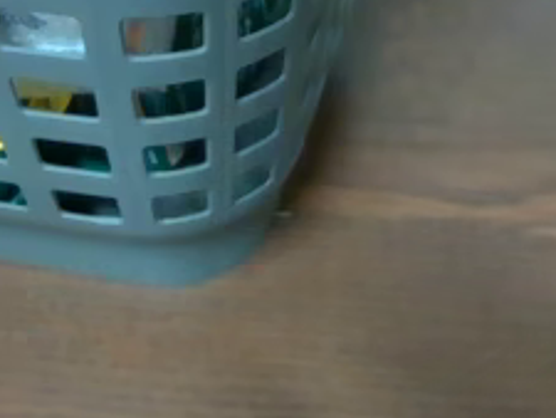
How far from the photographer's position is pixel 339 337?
28.8cm

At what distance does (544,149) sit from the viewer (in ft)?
1.17

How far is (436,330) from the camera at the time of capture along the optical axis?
0.948 feet

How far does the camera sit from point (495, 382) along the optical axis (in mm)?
272

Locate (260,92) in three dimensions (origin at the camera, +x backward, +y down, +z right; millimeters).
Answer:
(-240, -35, -4)

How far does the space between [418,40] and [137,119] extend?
0.760ft

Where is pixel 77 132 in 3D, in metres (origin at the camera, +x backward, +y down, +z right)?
(-0.240, -0.022, -0.056)

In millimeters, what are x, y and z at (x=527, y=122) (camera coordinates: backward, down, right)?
(-372, -41, 120)

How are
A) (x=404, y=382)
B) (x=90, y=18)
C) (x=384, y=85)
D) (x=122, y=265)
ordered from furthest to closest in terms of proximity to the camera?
(x=384, y=85) → (x=122, y=265) → (x=404, y=382) → (x=90, y=18)

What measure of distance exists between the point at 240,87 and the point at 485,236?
0.13 meters

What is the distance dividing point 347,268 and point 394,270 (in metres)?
0.02

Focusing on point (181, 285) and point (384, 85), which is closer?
point (181, 285)

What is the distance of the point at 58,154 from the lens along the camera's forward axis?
0.26 metres

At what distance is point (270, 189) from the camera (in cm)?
28.6

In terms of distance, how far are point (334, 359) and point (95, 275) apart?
0.310ft

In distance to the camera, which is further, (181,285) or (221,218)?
(181,285)

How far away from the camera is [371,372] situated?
0.28 m

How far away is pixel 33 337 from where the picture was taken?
0.964 ft

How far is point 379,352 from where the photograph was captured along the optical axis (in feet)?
0.93

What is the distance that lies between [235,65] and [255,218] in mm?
88

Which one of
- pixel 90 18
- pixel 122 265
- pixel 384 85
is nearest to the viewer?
pixel 90 18

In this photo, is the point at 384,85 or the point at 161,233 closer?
the point at 161,233

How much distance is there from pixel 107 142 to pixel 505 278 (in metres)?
0.16
